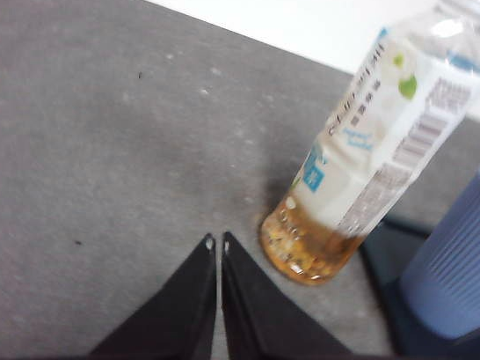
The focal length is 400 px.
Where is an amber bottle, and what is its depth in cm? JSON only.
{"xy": [370, 136], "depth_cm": 23.2}
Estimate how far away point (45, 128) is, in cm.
32.9
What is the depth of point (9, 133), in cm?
31.1
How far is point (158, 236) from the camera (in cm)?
28.3
